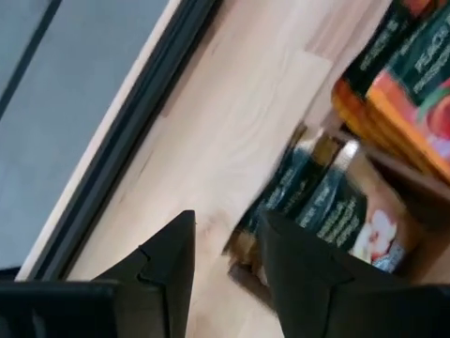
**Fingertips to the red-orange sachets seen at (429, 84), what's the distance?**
0.097 m.

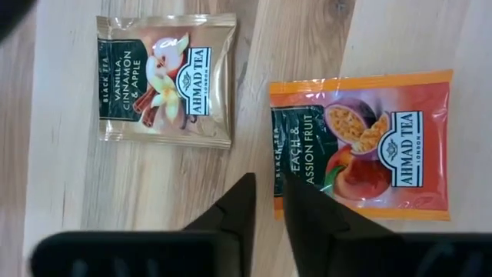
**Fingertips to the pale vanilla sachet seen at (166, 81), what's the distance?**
0.072 m.

